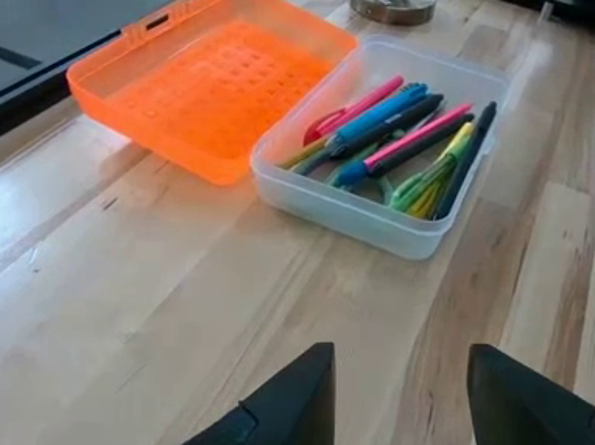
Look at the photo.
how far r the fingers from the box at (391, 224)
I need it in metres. ~0.189 m
